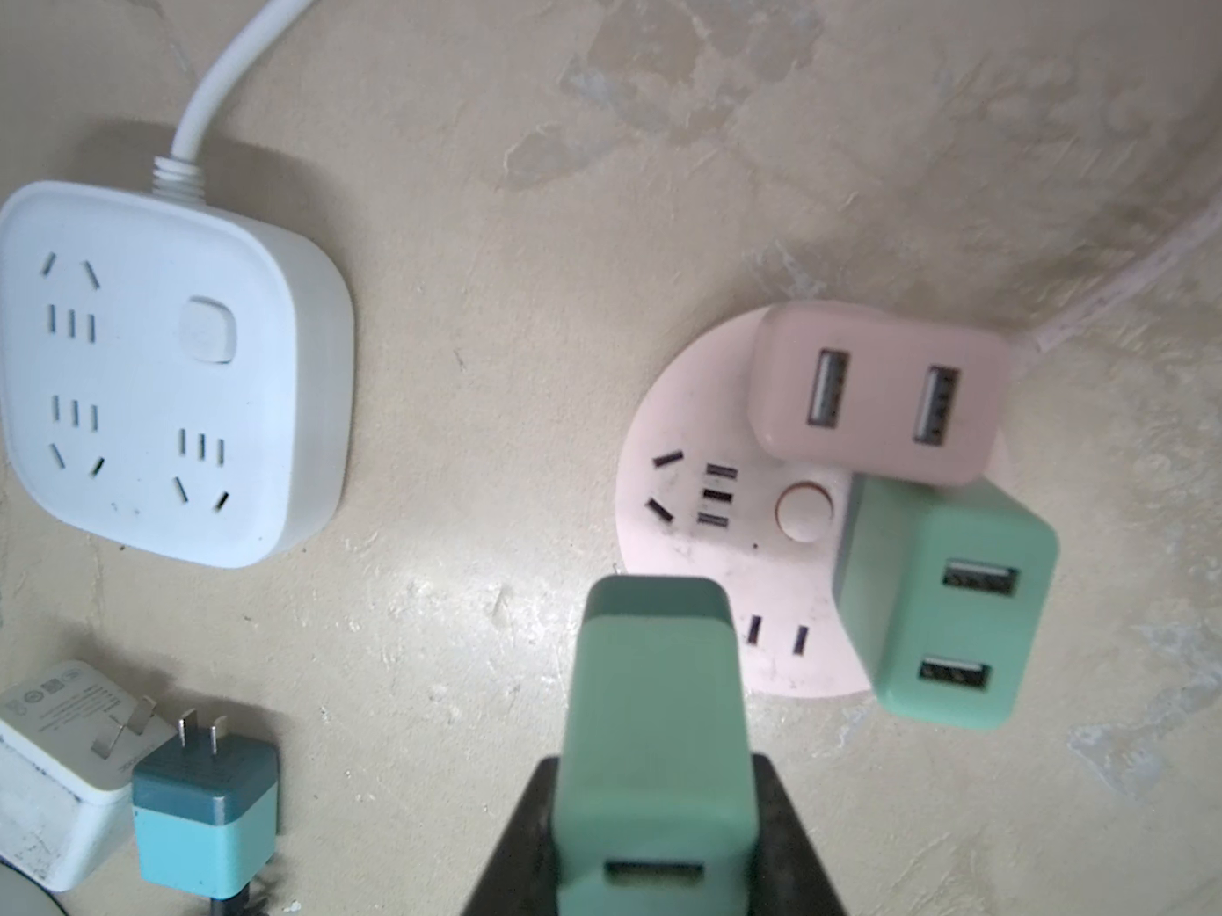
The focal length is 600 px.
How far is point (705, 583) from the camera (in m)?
0.107
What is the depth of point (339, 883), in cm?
24.2
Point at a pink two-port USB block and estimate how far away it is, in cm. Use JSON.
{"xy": [881, 388], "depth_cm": 10.1}
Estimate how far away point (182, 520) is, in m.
0.179
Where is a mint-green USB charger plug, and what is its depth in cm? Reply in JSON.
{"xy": [657, 673], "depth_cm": 8.9}
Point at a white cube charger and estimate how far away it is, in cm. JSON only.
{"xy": [46, 766], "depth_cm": 20.7}
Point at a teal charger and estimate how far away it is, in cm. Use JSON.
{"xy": [204, 818], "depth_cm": 20.9}
